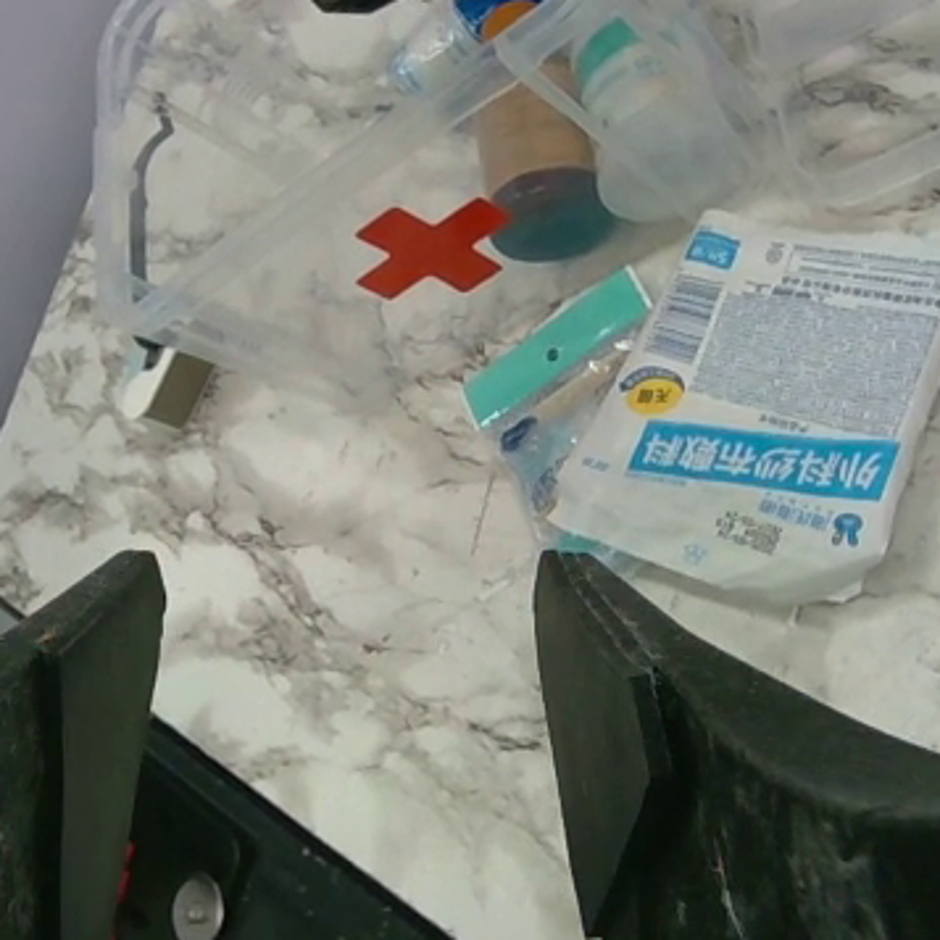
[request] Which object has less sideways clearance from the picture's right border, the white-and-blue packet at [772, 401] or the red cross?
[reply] the white-and-blue packet
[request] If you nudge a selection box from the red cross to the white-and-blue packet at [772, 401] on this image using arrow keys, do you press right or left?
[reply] right
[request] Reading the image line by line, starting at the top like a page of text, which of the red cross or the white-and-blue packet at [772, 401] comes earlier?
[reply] the red cross
